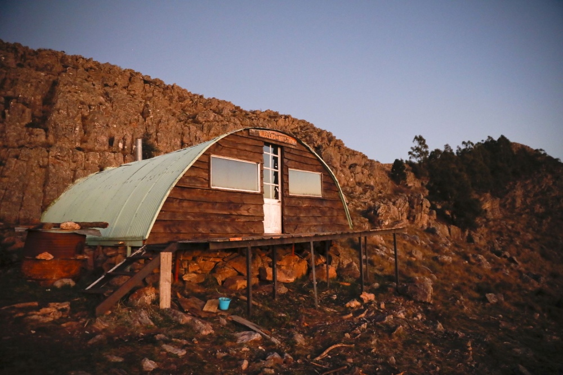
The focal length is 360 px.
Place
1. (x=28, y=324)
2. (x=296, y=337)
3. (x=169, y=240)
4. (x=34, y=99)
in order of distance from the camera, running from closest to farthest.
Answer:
(x=28, y=324)
(x=296, y=337)
(x=169, y=240)
(x=34, y=99)

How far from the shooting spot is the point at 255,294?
11.5 m

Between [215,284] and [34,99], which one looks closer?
[215,284]

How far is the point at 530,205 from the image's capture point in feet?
138

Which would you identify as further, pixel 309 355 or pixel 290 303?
pixel 290 303

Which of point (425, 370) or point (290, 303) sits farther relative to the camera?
point (290, 303)

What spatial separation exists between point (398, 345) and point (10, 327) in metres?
8.21

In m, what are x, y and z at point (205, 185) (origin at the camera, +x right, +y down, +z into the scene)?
(-2.32, -0.05, 10.86)

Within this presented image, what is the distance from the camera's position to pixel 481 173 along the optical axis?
145 ft

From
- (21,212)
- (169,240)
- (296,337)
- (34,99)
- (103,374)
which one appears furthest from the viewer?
(34,99)

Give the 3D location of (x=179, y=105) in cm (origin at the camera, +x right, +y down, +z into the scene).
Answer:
(-1040, -835, 3659)

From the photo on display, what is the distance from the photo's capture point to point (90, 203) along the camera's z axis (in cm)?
1298

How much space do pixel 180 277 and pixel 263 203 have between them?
12.1 feet

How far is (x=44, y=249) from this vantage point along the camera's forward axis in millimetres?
9273

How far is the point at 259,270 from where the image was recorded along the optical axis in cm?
1289

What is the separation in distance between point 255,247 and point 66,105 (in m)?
22.1

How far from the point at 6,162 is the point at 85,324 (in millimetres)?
20010

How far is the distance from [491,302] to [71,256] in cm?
1594

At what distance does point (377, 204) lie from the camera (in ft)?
96.7

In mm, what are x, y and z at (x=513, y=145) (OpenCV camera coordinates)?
(33850, -6155, 52125)

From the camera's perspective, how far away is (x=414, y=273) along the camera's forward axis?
19.0 metres

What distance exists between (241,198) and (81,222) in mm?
5001

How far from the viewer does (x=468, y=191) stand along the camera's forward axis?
36.4 m
